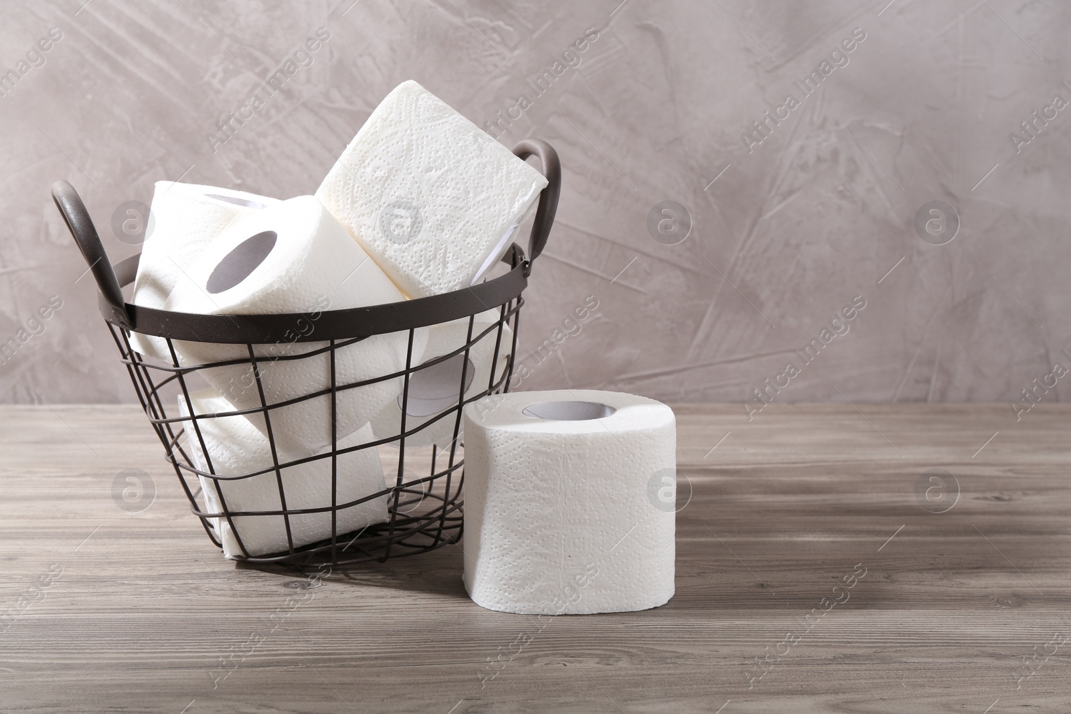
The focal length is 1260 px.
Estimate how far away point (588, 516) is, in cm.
63.6
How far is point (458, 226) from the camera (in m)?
0.68
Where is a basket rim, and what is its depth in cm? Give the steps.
Position in the image: (319, 320)
Edge pixels: (107, 320), (522, 291)
Size in pixels = sqrt((522 - 107)^2 + (320 - 291)^2) = 416 px
True size ≈ 20.9 cm
Depth = focal length * true size / size in pixels = 1260 * 20.9 / 416 = 63.3 cm
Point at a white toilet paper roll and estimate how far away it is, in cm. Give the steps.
Position in the image: (294, 284)
Edge pixels: (242, 217), (353, 429)
Size in pixels = sqrt((353 - 242)^2 + (429 - 217)^2) = 239 px
True size ≈ 12.3 cm
Depth = focal length * true size / size in pixels = 1260 * 12.3 / 239 = 64.8 cm
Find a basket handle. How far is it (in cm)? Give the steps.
Position in the image: (90, 247)
Edge pixels: (59, 181), (128, 326)
Size in pixels = sqrt((128 - 59)^2 + (326 - 181)^2) = 161 px
True size ≈ 8.1 cm
Depth = focal length * true size / size in pixels = 1260 * 8.1 / 161 = 63.4 cm
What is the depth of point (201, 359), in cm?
64.5
